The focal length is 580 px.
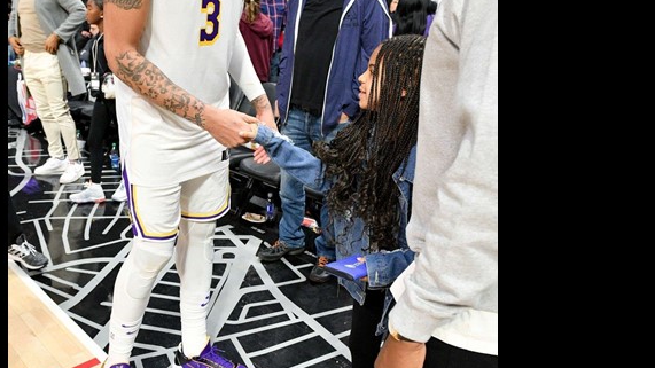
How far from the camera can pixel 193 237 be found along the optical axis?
236 cm

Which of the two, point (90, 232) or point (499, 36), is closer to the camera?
point (499, 36)

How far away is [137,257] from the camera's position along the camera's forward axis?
6.95 ft

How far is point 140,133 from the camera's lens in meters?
2.02

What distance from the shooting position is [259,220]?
166 inches

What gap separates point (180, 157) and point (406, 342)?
1.24 m

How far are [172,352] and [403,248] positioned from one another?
60.2 inches

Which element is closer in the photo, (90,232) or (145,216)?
(145,216)

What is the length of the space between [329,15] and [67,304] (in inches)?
89.6

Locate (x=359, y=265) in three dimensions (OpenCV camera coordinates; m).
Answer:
(0.08, 0.21, 1.55)

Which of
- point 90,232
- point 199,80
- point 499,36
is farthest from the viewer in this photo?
point 90,232

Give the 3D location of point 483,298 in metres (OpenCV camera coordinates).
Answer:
(0.27, 0.20, 1.08)

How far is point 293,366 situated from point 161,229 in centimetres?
99

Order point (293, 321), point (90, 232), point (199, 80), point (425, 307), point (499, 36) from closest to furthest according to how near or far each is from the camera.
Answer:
point (499, 36) → point (425, 307) → point (199, 80) → point (293, 321) → point (90, 232)

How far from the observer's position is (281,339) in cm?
288

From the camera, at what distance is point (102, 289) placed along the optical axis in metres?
3.26

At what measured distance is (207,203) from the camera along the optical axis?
2303 mm

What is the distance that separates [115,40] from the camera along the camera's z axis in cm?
187

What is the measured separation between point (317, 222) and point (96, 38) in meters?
2.39

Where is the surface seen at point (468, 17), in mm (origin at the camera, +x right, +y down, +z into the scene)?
(219, -260, 918)

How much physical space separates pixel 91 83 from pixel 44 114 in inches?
38.8

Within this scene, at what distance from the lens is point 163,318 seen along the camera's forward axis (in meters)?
2.98

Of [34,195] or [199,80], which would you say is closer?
[199,80]
